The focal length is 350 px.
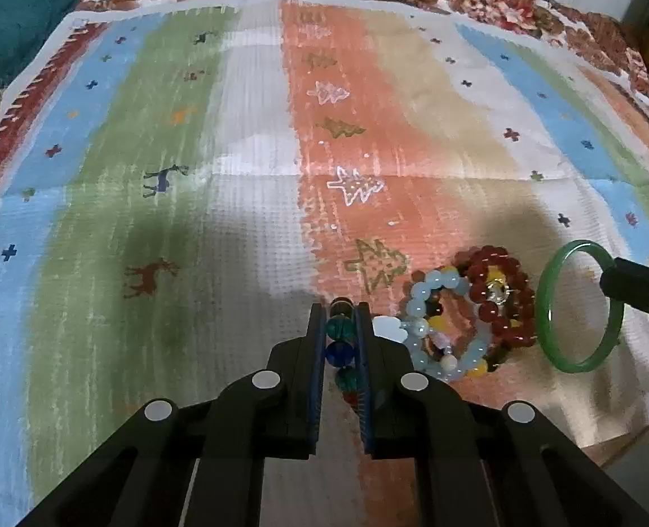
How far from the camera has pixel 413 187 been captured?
0.26m

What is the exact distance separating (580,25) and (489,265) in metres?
1.02

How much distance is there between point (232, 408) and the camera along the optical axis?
67 mm

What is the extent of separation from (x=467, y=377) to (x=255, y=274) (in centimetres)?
13.8

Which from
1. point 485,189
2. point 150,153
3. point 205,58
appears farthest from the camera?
point 205,58

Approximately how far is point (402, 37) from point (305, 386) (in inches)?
19.72

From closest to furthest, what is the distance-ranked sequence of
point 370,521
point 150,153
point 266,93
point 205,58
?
1. point 370,521
2. point 150,153
3. point 266,93
4. point 205,58

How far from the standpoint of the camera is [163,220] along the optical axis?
0.21 m

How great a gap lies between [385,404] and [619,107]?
0.82m

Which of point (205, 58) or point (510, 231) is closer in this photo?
point (510, 231)

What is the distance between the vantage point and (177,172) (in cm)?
23.4

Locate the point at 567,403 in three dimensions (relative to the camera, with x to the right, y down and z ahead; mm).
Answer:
(159, 98, 175)

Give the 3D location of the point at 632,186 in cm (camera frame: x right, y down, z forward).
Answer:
(41.1, -9.2, 31.8)

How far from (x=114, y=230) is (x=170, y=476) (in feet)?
0.64

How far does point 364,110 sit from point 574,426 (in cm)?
31.7

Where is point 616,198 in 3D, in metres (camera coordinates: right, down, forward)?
(0.341, -0.067, 0.293)

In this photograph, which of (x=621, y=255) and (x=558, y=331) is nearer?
(x=558, y=331)

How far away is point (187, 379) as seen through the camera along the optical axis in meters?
0.16

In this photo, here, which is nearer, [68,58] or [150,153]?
[150,153]

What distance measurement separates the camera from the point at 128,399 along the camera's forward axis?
15.2cm

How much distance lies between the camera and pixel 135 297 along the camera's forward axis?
0.596ft

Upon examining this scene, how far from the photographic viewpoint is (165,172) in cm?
23.3

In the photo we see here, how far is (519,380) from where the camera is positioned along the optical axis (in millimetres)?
183
